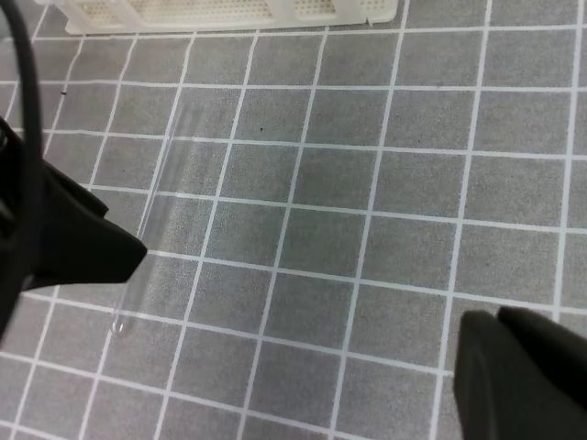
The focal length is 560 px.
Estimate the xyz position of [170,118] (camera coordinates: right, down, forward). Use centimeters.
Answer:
(-7.4, -7.7, 36.6)

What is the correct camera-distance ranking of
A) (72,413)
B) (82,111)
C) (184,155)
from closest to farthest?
1. (72,413)
2. (184,155)
3. (82,111)

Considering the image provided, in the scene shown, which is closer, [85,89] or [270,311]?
[270,311]

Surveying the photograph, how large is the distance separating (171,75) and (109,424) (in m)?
0.223

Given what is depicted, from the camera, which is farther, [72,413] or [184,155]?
[184,155]

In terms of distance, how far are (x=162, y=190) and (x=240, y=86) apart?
8.3 cm

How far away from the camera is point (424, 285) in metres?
0.283

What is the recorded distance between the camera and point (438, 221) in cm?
29.0

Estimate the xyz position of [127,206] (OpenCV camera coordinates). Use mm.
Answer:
(-99, -18, 356)

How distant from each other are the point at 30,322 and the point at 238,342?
0.141 m

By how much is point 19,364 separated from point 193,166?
161 mm

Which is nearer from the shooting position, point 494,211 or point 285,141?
point 494,211

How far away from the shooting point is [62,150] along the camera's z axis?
15.24 inches

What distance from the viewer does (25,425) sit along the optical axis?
13.01 inches

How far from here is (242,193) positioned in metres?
0.333

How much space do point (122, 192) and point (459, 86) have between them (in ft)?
0.702

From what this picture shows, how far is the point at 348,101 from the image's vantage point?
0.328 metres

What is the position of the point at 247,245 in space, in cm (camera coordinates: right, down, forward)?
(-2.1, 0.5, 32.2)

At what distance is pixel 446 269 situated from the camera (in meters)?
0.282

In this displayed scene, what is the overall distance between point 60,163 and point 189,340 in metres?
0.164

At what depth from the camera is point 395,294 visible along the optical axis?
0.286 meters

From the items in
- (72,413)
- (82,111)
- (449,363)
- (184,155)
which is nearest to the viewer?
(449,363)

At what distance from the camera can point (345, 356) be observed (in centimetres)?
28.5
